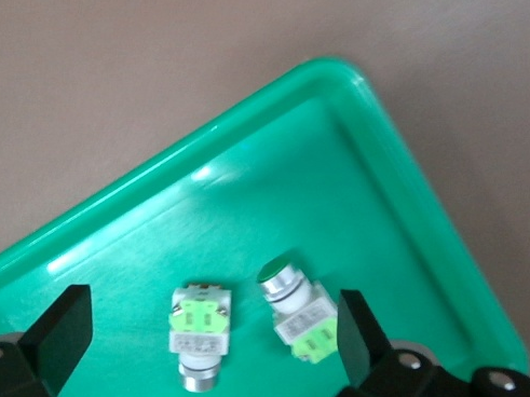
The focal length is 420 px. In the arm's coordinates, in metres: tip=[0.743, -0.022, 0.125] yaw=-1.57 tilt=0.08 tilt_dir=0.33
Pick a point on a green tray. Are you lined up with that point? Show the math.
Green tray: at (304, 172)
Spot straight below the gripper: (232, 244)
Gap right in the image ≈ 0.050 m
Gap up in the image ≈ 0.049 m
Image right, in the arm's axes = (cos(yaw), sin(yaw)) = (cos(-1.57), sin(-1.57)) = (0.001, -1.000)
Image up, in the arm's axes = (-sin(yaw), cos(yaw)) = (1.000, 0.001)
Move = gap right · image right + gap up · image up = 0.050 · (0.001, -1.000) + 0.049 · (1.000, 0.001) = (0.049, -0.050) m
New position = tip + move = (0.743, -0.022) + (0.049, -0.050) = (0.792, -0.072) m
Distance to move = √(0.049² + (-0.050)²) = 0.070 m
Lined up (within 0.02 m)? 0.070 ≥ 0.02, so no
